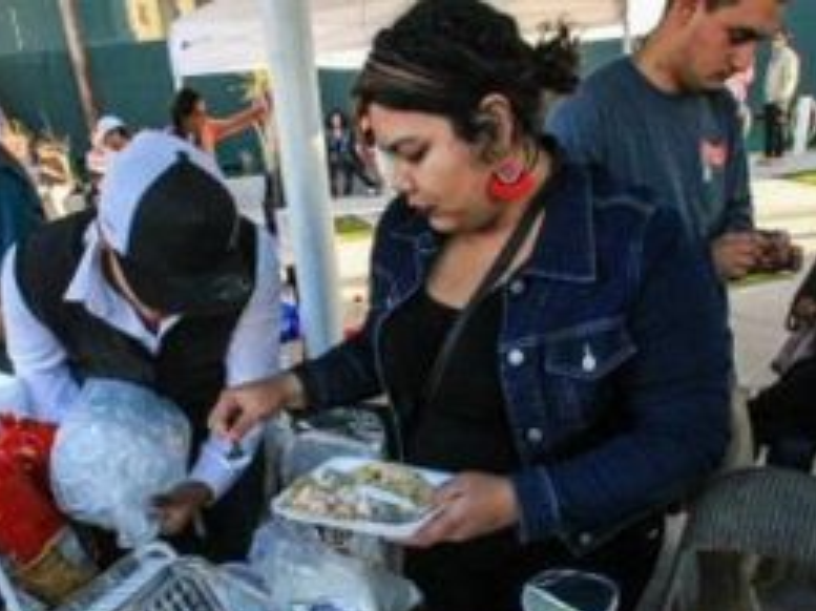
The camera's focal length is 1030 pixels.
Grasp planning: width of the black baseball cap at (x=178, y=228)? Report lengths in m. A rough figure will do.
0.2 m

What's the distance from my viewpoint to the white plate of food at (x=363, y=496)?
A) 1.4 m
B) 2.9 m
A

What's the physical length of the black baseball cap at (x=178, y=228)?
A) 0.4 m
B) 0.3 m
B

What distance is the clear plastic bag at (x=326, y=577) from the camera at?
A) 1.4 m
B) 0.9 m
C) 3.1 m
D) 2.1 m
A

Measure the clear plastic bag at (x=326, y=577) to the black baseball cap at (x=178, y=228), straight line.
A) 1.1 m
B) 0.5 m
B

